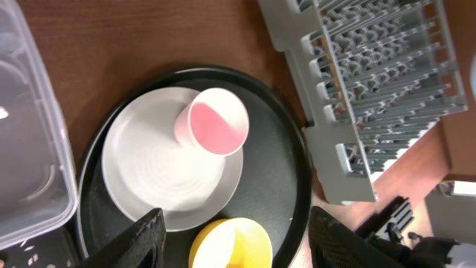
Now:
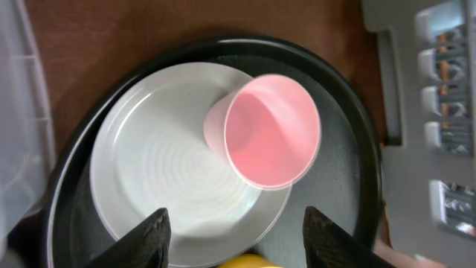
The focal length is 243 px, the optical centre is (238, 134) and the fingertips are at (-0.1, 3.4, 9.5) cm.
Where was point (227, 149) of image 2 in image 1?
[195, 140]
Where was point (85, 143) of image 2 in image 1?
[94, 152]
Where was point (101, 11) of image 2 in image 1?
[92, 63]
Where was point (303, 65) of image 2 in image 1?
[236, 80]
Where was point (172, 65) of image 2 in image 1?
[147, 92]
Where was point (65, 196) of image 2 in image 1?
[85, 191]
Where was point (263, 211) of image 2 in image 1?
[226, 185]
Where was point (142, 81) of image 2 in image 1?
[128, 106]
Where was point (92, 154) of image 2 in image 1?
[102, 158]
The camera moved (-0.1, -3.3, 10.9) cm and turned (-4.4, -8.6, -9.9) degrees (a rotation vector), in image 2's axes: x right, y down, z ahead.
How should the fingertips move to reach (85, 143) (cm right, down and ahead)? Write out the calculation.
Match in image 1: (94, 152)
Lens distortion: small
Without the rotation = (94, 152) rotated by (4.4, 8.6, 9.9) degrees = (140, 113)
Disparity in x = 140 - 85 = 55 px
Pixels from centre = 140 - 238 = -98 px
Depth = (focal length × move right - pixels from centre × move ahead) / disparity = (243 × (-0.1) - (-98) × 10.9) / 55 = (-24.3 - (-1068.2)) / 55 = 1043.9 / 55 = 19.0 cm
Right of the camera ≈ -12.1 cm
Down from the camera ≈ 0.7 cm
Offset = (right, down, depth) - fingertips = (-12.1, 0.7, 19.0) - (-0.1, 3.4, 9.5) = (-12.0, -2.7, 9.5) cm
Would the fingertips close on that exact spot? no
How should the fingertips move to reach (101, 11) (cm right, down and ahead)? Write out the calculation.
Match in image 1: (92, 63)
Lens distortion: small
Without the rotation = (92, 63) rotated by (4.4, 8.6, 9.9) degrees = (149, 28)
Disparity in x = 149 - 101 = 48 px
Pixels from centre = 149 - 238 = -89 px
Depth = (focal length × move right - pixels from centre × move ahead) / disparity = (243 × (-0.1) - (-89) × 10.9) / 48 = (-24.3 - (-970.1)) / 48 = 945.8 / 48 = 19.7 cm
Right of the camera ≈ -11.3 cm
Down from the camera ≈ -10.1 cm
Offset = (right, down, depth) - fingertips = (-11.3, -10.1, 19.7) - (-0.1, 3.4, 9.5) = (-11.2, -13.5, 10.2) cm
Would the fingertips close on that exact spot? no
